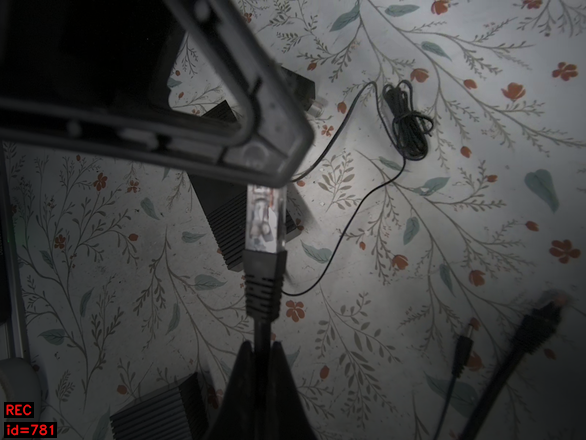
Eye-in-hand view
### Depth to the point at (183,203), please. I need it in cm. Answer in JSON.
{"value_cm": 24.5}

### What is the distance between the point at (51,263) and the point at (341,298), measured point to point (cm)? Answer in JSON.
{"value_cm": 31.3}

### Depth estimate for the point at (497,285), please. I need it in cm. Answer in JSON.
{"value_cm": 20.5}

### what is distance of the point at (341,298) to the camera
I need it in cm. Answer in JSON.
{"value_cm": 21.2}

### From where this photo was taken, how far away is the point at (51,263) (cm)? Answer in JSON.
{"value_cm": 24.6}

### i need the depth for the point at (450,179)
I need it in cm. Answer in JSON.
{"value_cm": 22.5}

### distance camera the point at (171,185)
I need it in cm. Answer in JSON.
{"value_cm": 25.0}

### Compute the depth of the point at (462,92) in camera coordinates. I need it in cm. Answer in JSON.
{"value_cm": 24.0}

